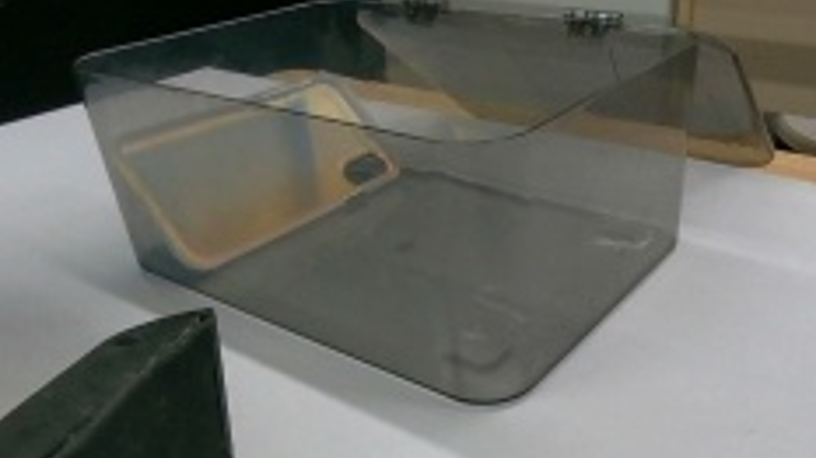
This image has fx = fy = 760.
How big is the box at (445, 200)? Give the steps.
True size ≈ 25.4 cm
Endpoints: (109, 176), (678, 217)
Size in the image = √((678 - 109)² + (217 - 176)²) = 570 px
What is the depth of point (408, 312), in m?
0.264
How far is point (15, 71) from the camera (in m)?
1.261
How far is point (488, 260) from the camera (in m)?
0.240
